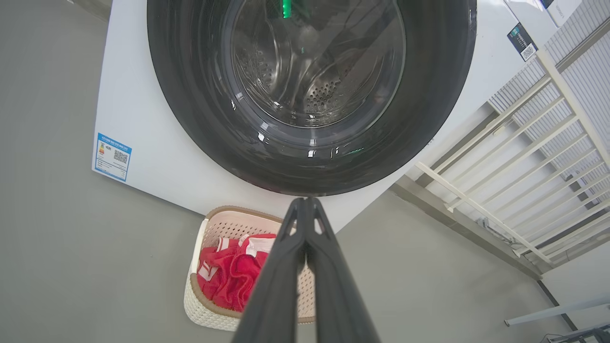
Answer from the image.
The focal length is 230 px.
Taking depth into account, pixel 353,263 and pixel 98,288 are 0.787 metres apart.
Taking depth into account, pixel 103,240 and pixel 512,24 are 0.861 metres apart.
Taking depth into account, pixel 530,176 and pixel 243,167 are 1.872 metres apart.
